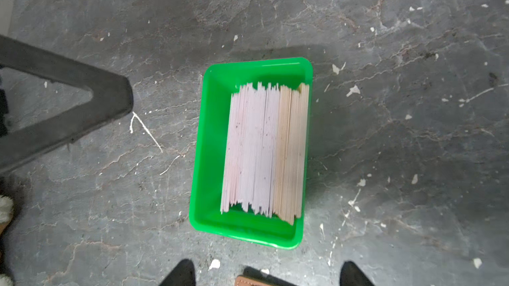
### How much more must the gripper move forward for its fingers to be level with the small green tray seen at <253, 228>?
67 mm ahead.

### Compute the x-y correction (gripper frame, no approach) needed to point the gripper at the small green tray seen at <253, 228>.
Go 9 mm left and 46 mm down.

